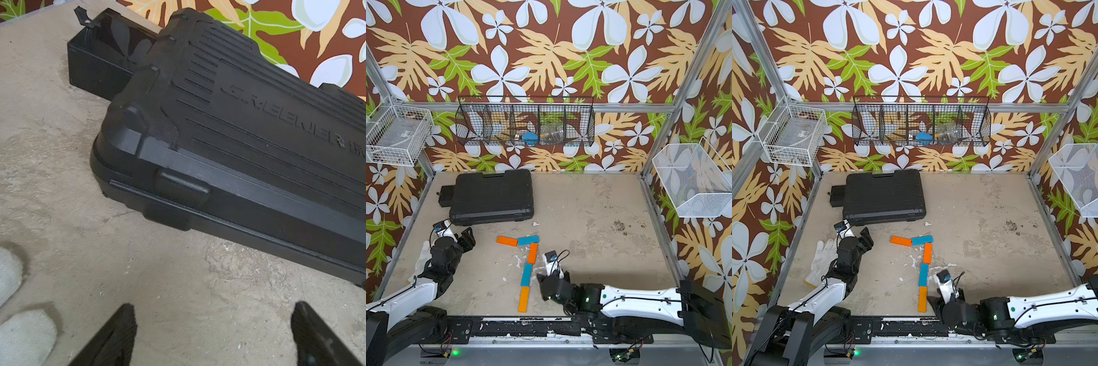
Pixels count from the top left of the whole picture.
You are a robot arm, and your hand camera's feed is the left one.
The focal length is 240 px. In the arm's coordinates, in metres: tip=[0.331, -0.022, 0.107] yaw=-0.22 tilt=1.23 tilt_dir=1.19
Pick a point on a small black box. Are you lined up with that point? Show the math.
Small black box: at (99, 60)
Where the gripper would land if lowered straight down: (159, 356)
Gap right in the image ≈ -0.107 m
Gap up in the image ≈ 0.224 m
Image right, in the arm's axes = (cos(yaw), sin(yaw)) = (cos(-0.22), sin(-0.22)) = (0.976, -0.218)
Image up, in the arm's axes = (-sin(yaw), cos(yaw)) = (0.218, 0.976)
Move = gap right * image right + gap up * image up = -0.107 * (0.976, -0.218) + 0.224 * (0.218, 0.976) = (-0.056, 0.242) m
New position = tip + move = (0.331, -0.022) + (-0.056, 0.242) = (0.275, 0.220) m
Distance to move = sqrt((-0.056)^2 + 0.242^2) = 0.248 m
Lined up (within 0.02 m)? 0.248 >= 0.02, so no
